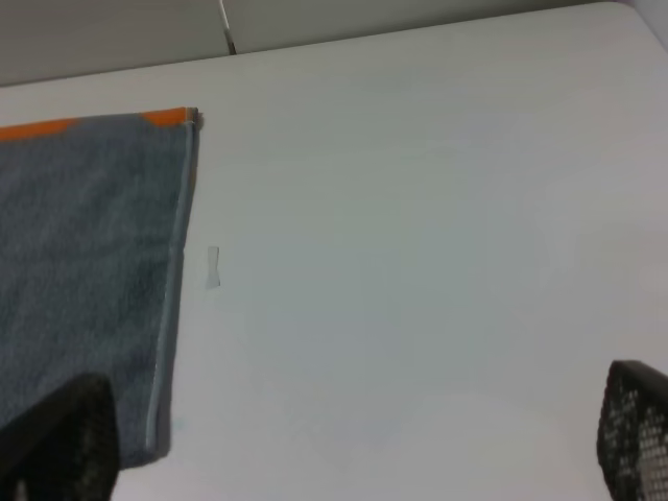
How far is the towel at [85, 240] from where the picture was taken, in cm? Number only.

50.3

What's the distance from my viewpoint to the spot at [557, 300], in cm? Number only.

43.2

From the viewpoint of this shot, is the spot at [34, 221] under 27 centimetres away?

No

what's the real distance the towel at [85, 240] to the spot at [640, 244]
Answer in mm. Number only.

415

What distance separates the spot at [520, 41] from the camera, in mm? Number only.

629

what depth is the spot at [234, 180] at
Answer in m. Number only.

0.540

